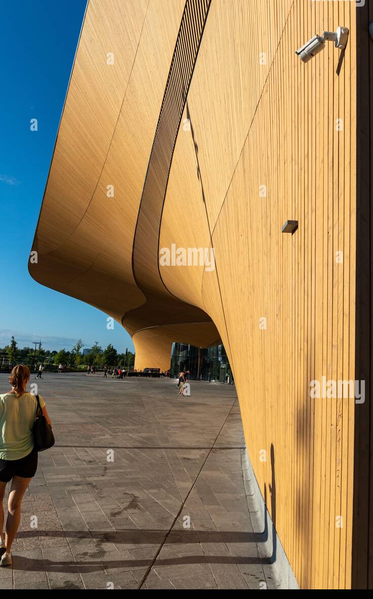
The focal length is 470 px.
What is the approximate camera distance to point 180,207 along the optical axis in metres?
11.3

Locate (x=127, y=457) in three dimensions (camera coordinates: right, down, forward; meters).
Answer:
(-0.89, 2.39, 7.24)

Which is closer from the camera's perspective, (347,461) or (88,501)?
(347,461)

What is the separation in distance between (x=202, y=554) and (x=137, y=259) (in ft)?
51.2

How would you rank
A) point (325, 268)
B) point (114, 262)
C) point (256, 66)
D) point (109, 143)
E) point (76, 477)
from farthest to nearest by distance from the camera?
point (114, 262) → point (109, 143) → point (76, 477) → point (256, 66) → point (325, 268)

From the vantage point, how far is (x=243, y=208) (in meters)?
5.85

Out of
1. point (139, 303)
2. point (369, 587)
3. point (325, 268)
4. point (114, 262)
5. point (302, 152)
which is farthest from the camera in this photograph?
point (139, 303)

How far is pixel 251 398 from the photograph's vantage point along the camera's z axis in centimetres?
575

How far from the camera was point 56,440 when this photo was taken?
8.21 metres

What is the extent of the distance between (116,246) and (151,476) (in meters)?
13.9

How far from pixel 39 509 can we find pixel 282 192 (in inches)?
151

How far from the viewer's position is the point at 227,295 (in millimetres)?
8088

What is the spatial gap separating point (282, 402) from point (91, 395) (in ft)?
46.5

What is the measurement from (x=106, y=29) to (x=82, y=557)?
9.82 metres

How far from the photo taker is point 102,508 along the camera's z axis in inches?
192

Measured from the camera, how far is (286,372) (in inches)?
147

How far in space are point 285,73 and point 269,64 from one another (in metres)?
0.53

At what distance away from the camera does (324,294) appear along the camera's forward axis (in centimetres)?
285

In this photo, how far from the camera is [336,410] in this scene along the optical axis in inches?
102

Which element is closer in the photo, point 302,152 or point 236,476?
point 302,152

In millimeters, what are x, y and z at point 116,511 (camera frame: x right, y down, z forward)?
(-709, 2132, 4841)

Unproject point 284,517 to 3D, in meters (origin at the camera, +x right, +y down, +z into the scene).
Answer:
(0.75, 1.67, 3.69)

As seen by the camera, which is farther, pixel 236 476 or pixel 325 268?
pixel 236 476
